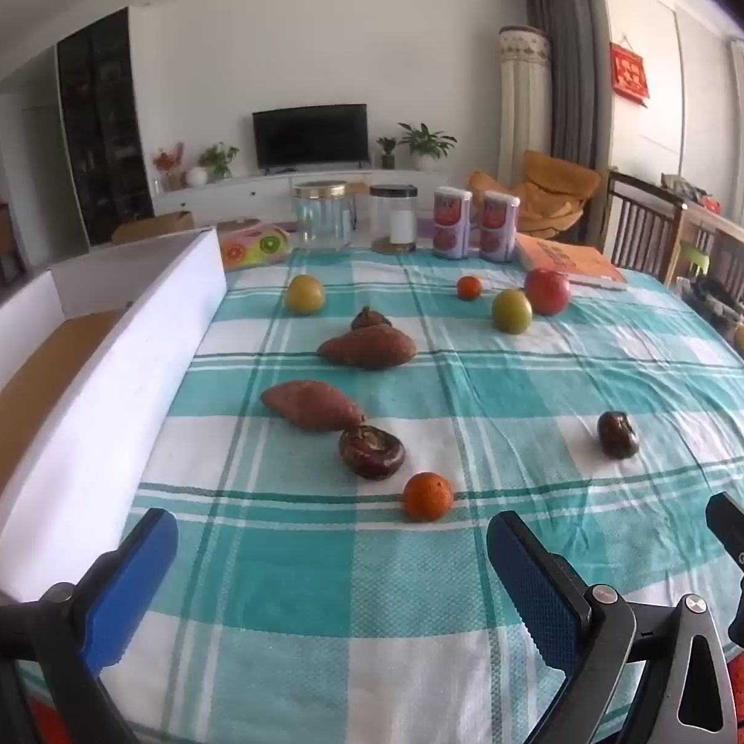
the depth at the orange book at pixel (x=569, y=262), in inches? around 21.1 inches
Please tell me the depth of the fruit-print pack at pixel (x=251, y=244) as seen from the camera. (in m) around 0.581 metres
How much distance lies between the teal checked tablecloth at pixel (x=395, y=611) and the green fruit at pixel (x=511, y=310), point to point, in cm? around 34.2 centimetres
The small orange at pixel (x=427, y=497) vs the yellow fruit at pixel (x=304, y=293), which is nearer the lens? the small orange
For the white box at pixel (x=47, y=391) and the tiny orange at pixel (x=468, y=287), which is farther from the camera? the tiny orange
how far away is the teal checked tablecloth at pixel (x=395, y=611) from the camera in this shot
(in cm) around 18.8 centimetres
